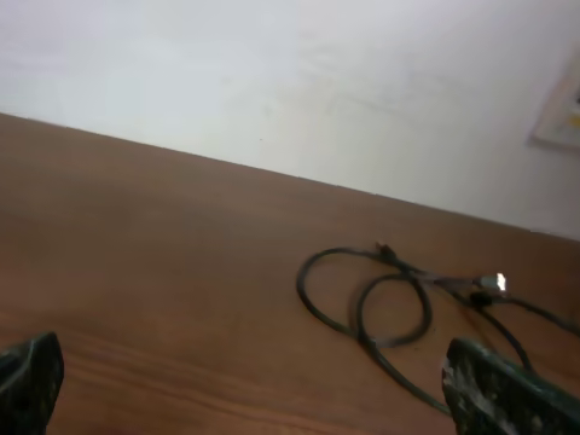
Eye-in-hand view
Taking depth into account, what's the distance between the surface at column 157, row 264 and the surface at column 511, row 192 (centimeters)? I get 54.0 cm.
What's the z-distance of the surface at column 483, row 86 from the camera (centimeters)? 55.7 cm, roughly.
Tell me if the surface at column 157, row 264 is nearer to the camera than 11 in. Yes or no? no
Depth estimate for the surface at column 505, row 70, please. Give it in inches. Roughly 21.5 in from the viewpoint.
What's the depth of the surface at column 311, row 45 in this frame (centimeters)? Close to 53.9 cm.
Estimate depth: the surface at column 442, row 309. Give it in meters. I'd estimate 0.419 m.
